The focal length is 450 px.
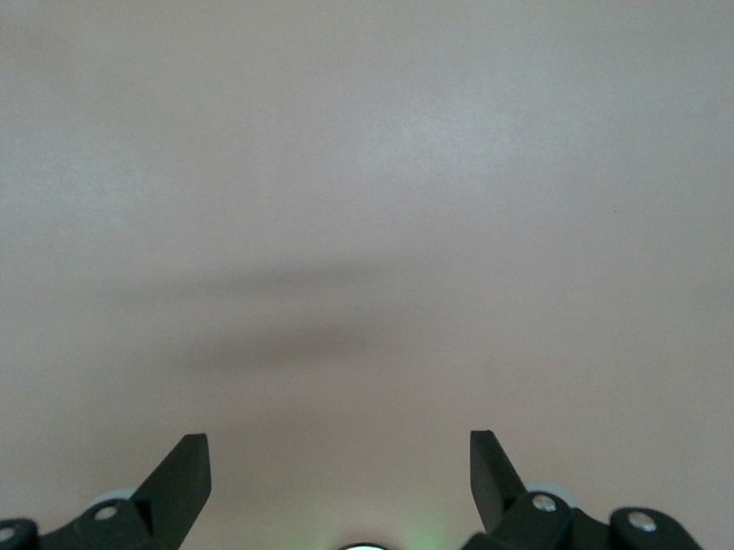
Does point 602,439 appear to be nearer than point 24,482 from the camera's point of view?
Yes

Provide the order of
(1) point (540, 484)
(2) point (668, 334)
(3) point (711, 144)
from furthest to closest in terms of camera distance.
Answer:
(1) point (540, 484) > (2) point (668, 334) > (3) point (711, 144)

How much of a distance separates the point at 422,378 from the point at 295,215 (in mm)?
294

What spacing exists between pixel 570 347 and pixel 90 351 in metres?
0.702

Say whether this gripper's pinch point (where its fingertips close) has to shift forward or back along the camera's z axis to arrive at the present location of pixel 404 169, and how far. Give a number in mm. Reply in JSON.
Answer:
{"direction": "forward", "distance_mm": 426}

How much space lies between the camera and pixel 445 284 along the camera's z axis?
2.023 ft

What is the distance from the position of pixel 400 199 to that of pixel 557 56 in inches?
10.48

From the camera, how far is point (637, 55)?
552 mm

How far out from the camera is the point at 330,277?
621mm

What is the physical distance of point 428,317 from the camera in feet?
2.055

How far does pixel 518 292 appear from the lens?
615 mm

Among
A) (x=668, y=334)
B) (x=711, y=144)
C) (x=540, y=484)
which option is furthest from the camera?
(x=540, y=484)

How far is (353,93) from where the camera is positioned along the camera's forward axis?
0.574 metres

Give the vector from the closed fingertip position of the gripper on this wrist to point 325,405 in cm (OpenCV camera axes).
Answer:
(-5.6, 13.1, 49.4)

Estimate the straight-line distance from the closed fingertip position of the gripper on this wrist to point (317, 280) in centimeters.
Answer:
46.6

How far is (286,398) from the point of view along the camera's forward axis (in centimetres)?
65.8

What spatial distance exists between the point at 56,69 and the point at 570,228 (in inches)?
28.22

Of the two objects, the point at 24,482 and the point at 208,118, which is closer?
the point at 208,118

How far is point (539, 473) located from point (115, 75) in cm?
82.3

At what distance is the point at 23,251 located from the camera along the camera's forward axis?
2.066 ft

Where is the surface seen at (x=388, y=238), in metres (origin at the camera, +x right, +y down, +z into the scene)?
(0.025, -0.052, 0.608)

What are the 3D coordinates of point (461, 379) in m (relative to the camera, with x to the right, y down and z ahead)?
(0.133, 0.149, 0.642)

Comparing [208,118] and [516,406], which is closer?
[208,118]

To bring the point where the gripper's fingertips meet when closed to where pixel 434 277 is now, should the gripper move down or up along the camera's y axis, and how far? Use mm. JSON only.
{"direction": "up", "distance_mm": 58}

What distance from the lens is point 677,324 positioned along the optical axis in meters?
0.615

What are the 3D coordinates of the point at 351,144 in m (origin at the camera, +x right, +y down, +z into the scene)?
(-0.024, -0.174, 0.586)

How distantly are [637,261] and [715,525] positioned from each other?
434mm
